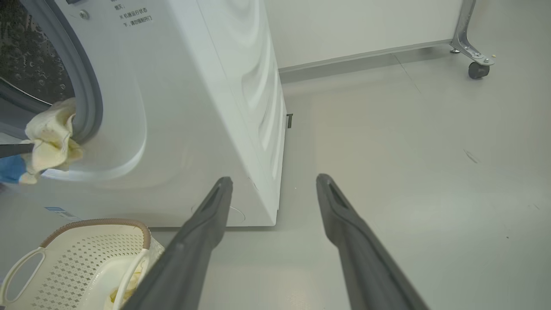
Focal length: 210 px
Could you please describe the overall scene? A white front-loading washing machine stands on a pale grey floor, with a cream-coloured cloth held at its round opening. A cream basket with a brown rim sits in front of it at the lower left, and two dark gripper fingers reach in from the bottom. In the background there is a white panel and a metal leg with a dark wheel.
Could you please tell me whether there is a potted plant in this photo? No, there is no potted plant in view.
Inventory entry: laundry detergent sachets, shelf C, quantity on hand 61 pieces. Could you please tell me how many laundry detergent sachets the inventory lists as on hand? The inventory lists 61 pieces on hand.
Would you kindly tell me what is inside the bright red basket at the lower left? The basket is actually cream, with something yellowish inside.
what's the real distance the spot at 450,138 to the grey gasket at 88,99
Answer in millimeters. 747 mm.
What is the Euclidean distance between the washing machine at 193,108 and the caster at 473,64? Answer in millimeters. 893 mm.
